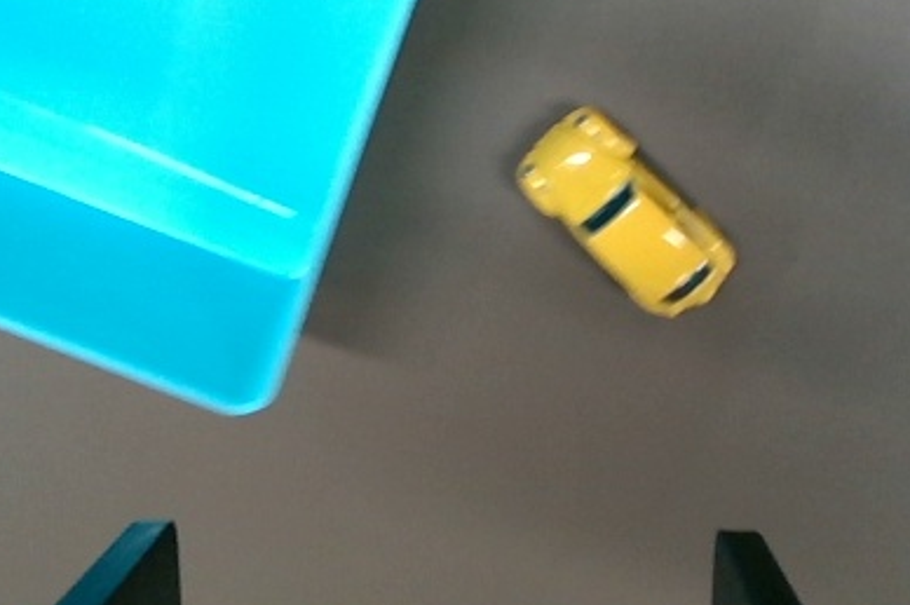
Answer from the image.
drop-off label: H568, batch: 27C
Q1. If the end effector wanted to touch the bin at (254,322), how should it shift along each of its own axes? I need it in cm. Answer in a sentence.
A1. Using the gripper's own axes, the move from the fingertips to the bin at (254,322) is 10 cm to the left, 1 cm up and 23 cm forward.

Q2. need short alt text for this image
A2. Toy car beside a blue bin

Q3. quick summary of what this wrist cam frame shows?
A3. A yellow toy car lies on a plain grey-brown surface beside a bright blue plastic container, with two dark gripper fingertips at the bottom edge.

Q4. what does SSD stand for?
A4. Solid-state drive

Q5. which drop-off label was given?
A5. H568

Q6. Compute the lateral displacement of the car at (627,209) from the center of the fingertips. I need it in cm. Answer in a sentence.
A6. Measured left/right from the fingertips, the car at (627,209) sits 6 cm to the right.

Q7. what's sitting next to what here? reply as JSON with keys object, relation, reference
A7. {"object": "yellow toy car", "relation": "next to", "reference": "blue plastic bin"}

